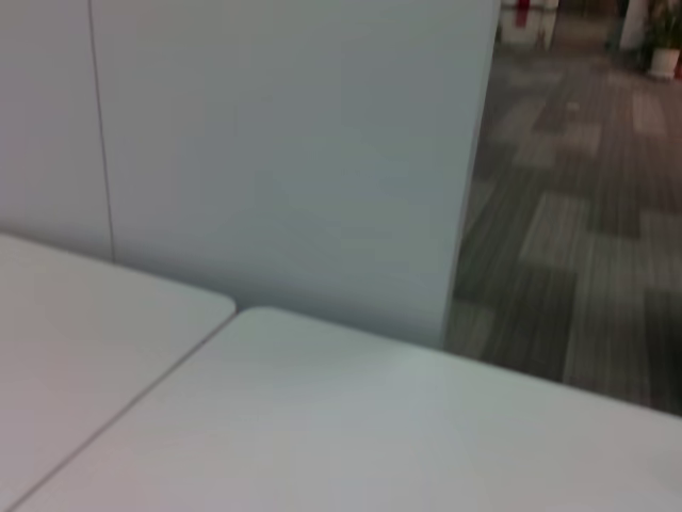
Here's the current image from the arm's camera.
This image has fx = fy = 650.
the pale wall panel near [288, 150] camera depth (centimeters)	62.1
